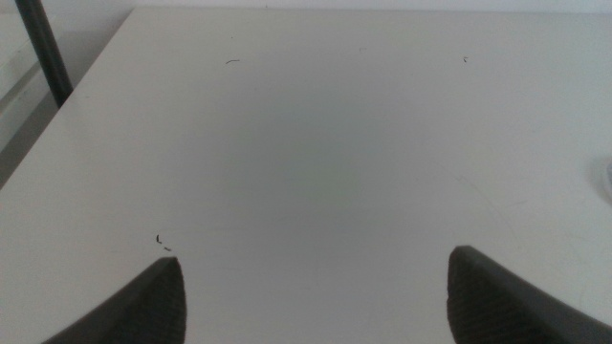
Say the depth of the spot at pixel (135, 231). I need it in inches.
11.4

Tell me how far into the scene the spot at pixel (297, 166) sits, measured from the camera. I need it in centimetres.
34.2

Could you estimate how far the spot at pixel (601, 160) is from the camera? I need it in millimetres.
348

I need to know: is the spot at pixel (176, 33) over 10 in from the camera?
Yes

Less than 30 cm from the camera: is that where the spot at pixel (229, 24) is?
No

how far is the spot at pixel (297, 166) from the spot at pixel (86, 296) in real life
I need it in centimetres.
16.9

